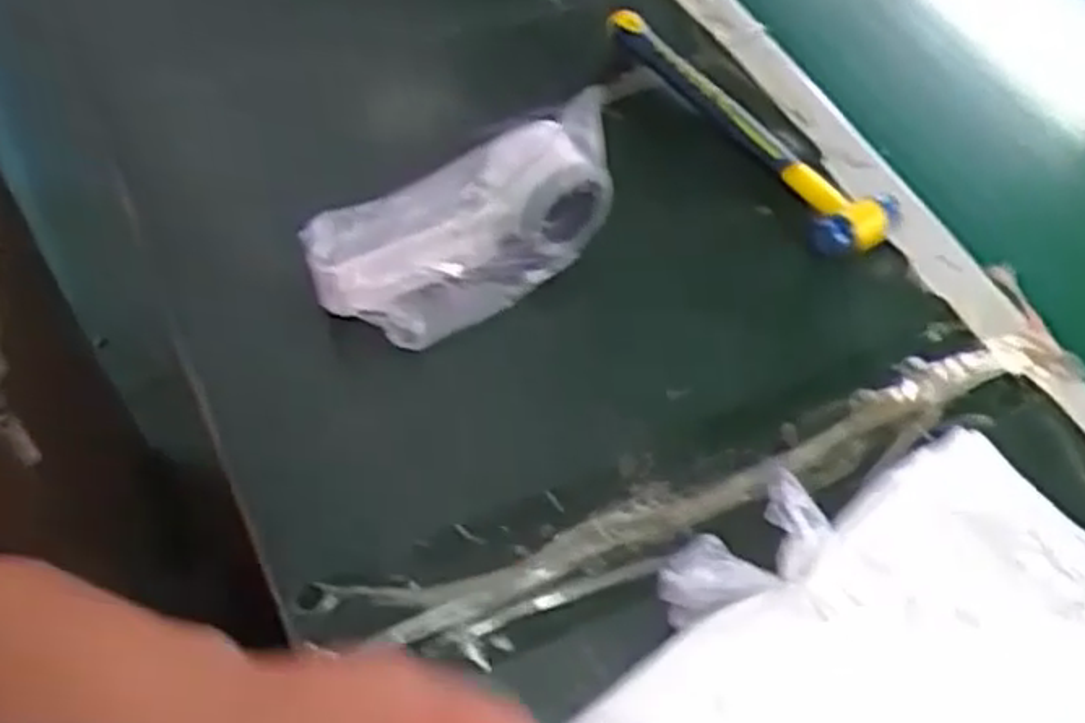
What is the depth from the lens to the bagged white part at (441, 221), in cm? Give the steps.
Edge pixels: (321, 307), (609, 171)
Actual size across the line of sight ≈ 17.8 cm
Apparent size = √((609 − 321)² + (307 − 171)²) = 318 px
Focal length ≈ 1040 px
Distance = focal length × actual size / apparent size = 1040 × 17.8 / 318 = 58.2 cm
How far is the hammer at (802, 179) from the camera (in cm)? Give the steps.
Edge pixels: (606, 22), (890, 232)
Actual size across the line of sight ≈ 23.2 cm
Apparent size = √((890 − 606)² + (232 − 22)²) = 353 px
Distance = focal length × actual size / apparent size = 1040 × 23.2 / 353 = 68.4 cm
